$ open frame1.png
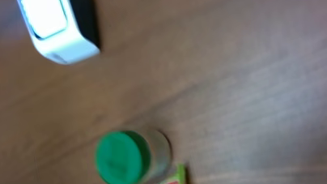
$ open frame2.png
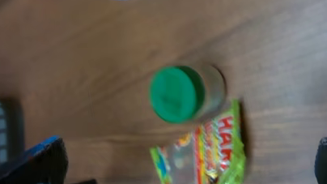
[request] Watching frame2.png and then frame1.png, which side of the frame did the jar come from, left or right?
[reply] right
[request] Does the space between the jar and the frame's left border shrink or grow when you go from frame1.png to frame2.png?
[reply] grow
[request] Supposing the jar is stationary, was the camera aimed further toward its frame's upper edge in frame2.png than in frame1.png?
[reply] no
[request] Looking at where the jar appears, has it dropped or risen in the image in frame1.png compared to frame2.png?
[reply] dropped
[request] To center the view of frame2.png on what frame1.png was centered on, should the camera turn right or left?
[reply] right
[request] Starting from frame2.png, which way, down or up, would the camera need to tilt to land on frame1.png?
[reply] up
